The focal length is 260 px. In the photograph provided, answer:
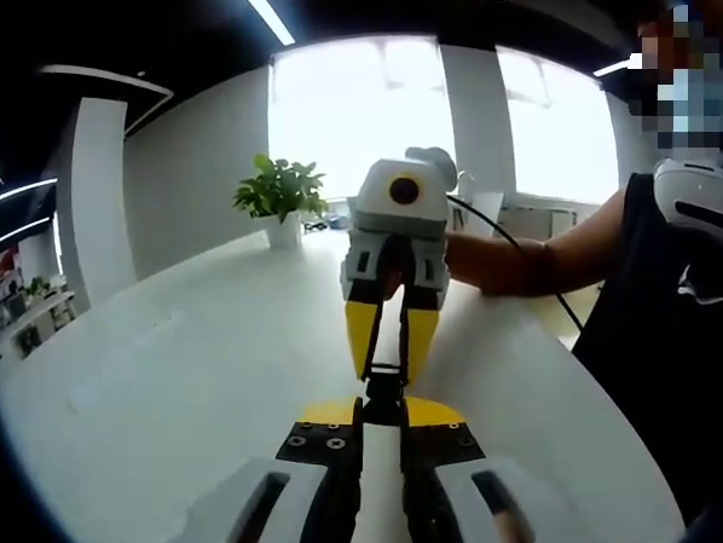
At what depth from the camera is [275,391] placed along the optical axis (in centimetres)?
21.7

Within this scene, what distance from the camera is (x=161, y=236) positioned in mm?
2345

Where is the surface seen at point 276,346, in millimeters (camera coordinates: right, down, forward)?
(-106, 91, 295)

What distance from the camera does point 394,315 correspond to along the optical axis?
34.7 cm

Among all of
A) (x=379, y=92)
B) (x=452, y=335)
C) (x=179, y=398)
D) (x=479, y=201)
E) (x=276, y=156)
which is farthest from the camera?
(x=276, y=156)

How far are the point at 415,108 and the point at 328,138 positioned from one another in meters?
0.879

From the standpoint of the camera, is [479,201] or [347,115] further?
[347,115]

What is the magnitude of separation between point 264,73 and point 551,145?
9.939 feet

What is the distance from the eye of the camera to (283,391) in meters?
0.217

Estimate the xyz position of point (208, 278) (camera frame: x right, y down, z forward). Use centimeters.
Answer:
(-43.8, 1.8, 64.1)

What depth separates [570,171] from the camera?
6.074 ft

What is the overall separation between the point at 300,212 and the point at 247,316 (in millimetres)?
623

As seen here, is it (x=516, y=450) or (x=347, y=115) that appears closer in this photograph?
(x=516, y=450)

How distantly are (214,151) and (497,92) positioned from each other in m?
2.892

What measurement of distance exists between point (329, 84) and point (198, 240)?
2102 millimetres

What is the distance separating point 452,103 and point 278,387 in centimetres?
257.5

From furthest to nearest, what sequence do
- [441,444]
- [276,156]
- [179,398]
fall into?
[276,156], [179,398], [441,444]

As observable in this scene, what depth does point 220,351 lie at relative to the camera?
287mm

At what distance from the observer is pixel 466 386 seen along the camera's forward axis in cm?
19.8

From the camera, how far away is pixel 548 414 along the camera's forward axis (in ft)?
0.460

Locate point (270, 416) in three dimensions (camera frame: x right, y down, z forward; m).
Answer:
(-0.080, 0.123, 0.185)

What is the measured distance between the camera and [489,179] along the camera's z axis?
2077 mm

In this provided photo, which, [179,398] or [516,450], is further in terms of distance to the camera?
[179,398]
